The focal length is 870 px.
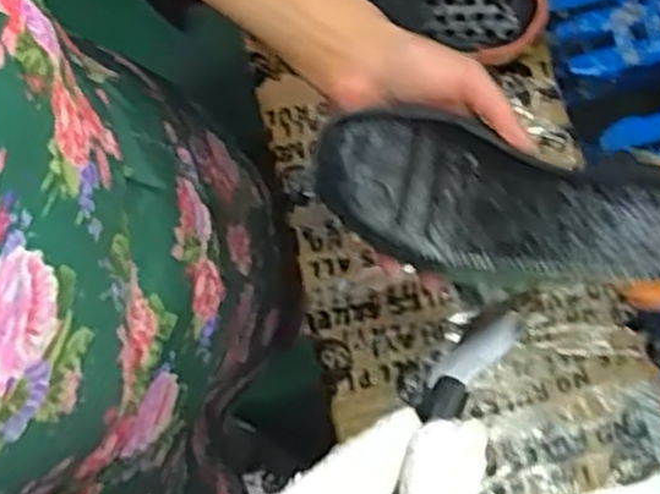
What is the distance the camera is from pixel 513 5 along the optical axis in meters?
0.69

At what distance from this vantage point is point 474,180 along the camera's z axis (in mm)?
502

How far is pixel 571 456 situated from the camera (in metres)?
0.62

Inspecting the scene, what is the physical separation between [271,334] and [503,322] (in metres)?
0.45

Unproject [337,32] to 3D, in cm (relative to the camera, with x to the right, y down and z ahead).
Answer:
(0.4, -12.1, 48.5)

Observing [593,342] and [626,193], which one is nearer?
[626,193]

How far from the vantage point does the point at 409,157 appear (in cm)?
50.5

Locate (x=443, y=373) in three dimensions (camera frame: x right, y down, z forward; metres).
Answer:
(0.046, 0.050, 0.346)

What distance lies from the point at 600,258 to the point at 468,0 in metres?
0.30

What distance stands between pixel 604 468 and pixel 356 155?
0.30 meters

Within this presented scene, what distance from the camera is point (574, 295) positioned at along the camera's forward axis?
0.64 m

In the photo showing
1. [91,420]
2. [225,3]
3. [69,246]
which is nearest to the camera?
[69,246]

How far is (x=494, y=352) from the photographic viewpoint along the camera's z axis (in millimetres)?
342

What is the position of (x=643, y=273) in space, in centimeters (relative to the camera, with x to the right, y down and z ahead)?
(18.2, 1.6, 48.9)

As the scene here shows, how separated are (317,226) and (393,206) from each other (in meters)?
0.18

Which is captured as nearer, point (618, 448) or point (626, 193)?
point (626, 193)

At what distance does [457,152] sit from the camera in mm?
499

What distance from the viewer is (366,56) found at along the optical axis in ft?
1.61

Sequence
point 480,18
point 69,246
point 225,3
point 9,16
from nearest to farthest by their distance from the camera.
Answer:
point 9,16
point 69,246
point 225,3
point 480,18

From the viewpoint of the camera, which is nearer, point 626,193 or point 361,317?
point 626,193

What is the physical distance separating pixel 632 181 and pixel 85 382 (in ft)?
1.01

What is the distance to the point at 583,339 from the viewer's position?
638 mm

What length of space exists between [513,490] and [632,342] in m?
0.14
